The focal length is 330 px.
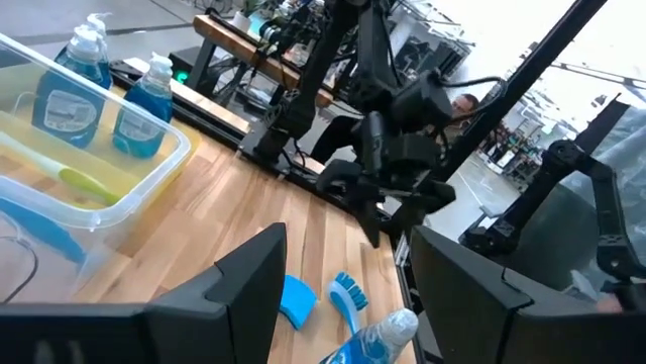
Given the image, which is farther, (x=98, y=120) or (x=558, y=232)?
(x=558, y=232)

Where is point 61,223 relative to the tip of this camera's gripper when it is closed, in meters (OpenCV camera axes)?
(-0.200, 0.009, 0.123)

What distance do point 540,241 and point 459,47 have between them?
11.684 ft

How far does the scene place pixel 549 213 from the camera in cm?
207.9

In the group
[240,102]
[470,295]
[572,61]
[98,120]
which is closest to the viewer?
[470,295]

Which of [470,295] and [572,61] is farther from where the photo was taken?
[572,61]

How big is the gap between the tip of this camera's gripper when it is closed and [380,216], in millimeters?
755

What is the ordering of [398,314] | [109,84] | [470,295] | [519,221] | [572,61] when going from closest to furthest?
[470,295] → [398,314] → [109,84] → [519,221] → [572,61]

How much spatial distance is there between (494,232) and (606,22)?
4.271 m

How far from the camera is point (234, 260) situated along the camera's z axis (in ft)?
0.248

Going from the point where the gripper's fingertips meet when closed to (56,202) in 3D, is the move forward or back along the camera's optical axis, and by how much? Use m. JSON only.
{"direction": "forward", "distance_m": 0.123}

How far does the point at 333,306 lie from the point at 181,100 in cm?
56.3

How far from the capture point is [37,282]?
322 millimetres

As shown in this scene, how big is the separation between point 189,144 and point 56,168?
13.8 cm

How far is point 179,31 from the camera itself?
3958 millimetres

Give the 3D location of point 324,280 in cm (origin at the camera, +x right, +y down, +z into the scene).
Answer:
(-0.1, 16.4, 56.2)

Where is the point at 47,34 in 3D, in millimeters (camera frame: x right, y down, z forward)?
(-2021, -1092, 2361)

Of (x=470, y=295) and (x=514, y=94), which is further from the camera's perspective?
(x=514, y=94)

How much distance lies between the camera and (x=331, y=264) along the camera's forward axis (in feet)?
1.999

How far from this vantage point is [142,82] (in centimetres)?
49.0

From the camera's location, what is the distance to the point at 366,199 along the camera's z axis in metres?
0.421

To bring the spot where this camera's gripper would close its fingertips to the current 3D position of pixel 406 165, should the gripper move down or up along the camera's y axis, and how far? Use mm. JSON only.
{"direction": "up", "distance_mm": 44}

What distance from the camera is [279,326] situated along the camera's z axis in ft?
1.442

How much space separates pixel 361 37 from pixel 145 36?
11.582 feet

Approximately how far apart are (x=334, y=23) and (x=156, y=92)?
35.1cm

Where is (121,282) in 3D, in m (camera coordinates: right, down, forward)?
(-0.232, 0.112, 0.370)

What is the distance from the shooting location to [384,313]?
1.895 ft
